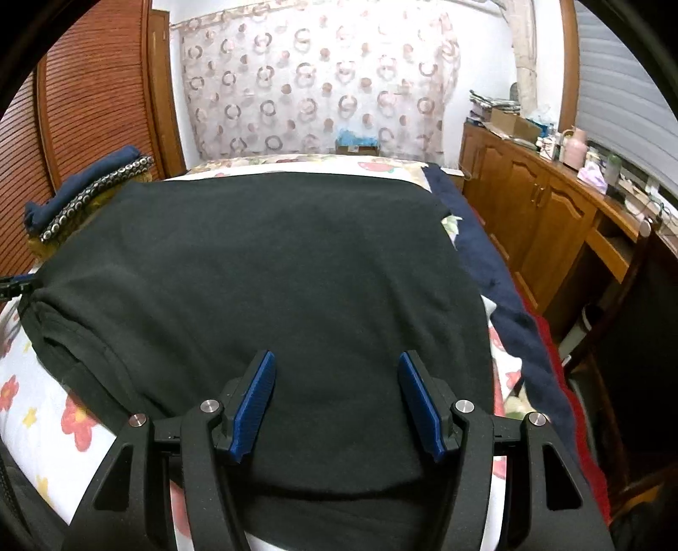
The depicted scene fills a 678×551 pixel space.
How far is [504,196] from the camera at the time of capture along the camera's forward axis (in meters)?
1.231

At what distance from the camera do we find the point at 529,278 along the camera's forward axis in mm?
1056

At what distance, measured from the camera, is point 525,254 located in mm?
1081

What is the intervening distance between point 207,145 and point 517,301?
241.5cm

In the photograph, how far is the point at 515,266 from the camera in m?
1.183

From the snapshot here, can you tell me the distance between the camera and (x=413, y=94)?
1.503m

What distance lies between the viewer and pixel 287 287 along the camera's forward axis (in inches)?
6.12

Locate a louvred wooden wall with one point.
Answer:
(85,110)

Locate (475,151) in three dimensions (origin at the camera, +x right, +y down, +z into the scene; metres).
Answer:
(0.988, -0.975, 1.521)

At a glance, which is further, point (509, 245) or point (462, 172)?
point (462, 172)

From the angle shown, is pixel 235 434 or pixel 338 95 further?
pixel 338 95

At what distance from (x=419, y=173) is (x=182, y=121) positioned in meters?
2.032

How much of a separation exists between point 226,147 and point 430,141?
1670mm

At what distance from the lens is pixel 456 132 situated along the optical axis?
5.464ft

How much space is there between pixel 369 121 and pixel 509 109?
3.487 ft

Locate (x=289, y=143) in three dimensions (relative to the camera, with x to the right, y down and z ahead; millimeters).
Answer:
(-381, -1154, 1863)

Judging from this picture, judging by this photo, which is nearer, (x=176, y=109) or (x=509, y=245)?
(x=509, y=245)

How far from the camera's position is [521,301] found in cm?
49.1
